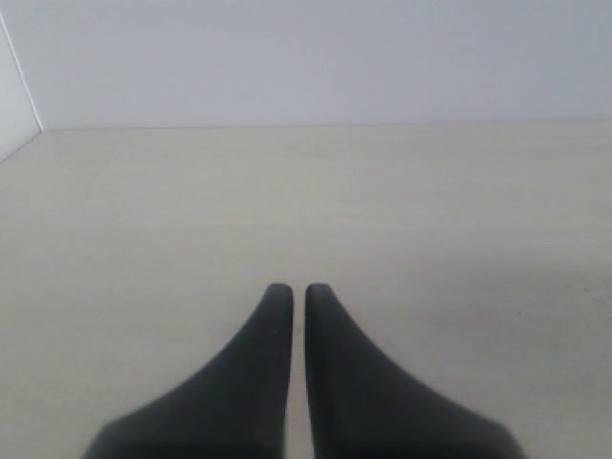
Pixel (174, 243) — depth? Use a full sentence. The distance between the lens and pixel (174, 243) is 18.2 in.
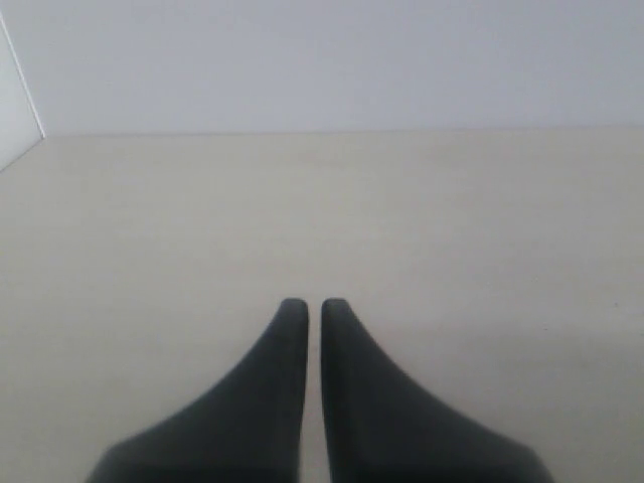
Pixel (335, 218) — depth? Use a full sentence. The distance between the lens and pixel (335, 218) is 19.8 in.
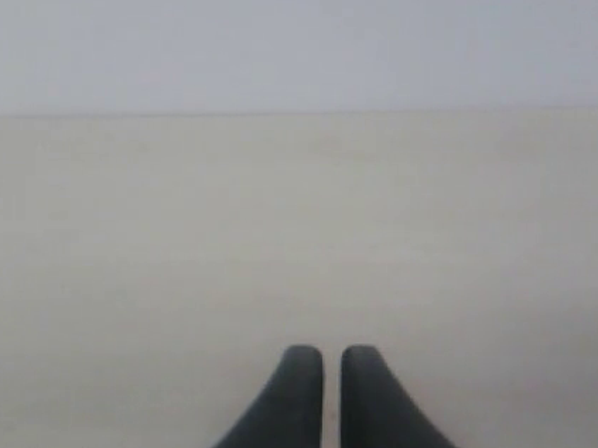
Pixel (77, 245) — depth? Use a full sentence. The distance between the lens and pixel (77, 245) is 20.5 in.
